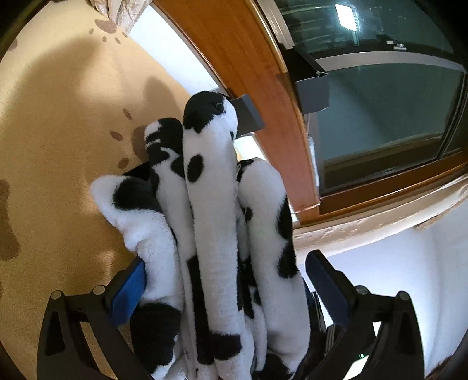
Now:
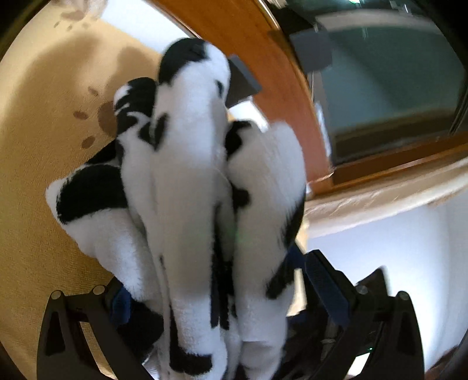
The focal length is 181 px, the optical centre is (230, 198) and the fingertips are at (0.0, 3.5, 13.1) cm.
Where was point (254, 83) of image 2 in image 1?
[259, 120]
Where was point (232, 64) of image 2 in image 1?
[243, 103]
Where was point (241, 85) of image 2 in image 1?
[247, 121]
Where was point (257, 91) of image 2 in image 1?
[261, 128]
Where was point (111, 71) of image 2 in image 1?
[141, 95]
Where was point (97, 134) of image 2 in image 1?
[130, 157]
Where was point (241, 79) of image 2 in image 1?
[248, 116]
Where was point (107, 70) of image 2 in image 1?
[137, 94]
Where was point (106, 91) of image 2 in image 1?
[137, 115]
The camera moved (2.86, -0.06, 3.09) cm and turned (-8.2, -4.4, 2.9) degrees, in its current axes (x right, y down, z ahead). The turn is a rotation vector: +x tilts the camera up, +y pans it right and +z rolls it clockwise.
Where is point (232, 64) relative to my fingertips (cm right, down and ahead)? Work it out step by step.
Match in image 1: (243, 103)
Lens distortion: significant, but it mostly cancels in the depth
With the camera's turn undone = (243, 103) rotated by (8.2, 4.4, -2.9) degrees = (253, 65)
Disparity in x = 253 − 232 = 21 px
Pixels from centre = 253 − 230 = 23 px
Depth = (focal length × move right − pixels from centre × move ahead) / disparity = (181 × 2.86 − 23 × 3.09) / 21 = (517.66 − 71.07) / 21 = 446.59 / 21 = 21.3 cm
Right of the camera ≈ 0.3 cm
Down from the camera ≈ -19.8 cm
From the fingertips = (right, down, depth) − fingertips = (0.3, -19.8, 21.3) − (0.0, 3.5, 13.1) = (0.3, -23.3, 8.2) cm
Would the fingertips close on that exact spot? no
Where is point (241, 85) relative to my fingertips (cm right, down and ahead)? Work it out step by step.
Match in image 1: (247, 121)
Lens distortion: significant, but it mostly cancels in the depth
With the camera's turn undone = (247, 121) rotated by (8.2, 4.4, -2.9) degrees = (258, 86)
Disparity in x = 258 − 241 = 17 px
Pixels from centre = 258 − 230 = 28 px
Depth = (focal length × move right − pixels from centre × move ahead) / disparity = (181 × 2.86 − 28 × 3.09) / 17 = (517.66 − 86.52) / 17 = 431.14 / 17 = 25.4 cm
Right of the camera ≈ 1.7 cm
Down from the camera ≈ -18.5 cm
From the fingertips = (right, down, depth) − fingertips = (1.7, -18.5, 25.4) − (0.0, 3.5, 13.1) = (1.7, -22.0, 12.3) cm
Would the fingertips close on that exact spot? no
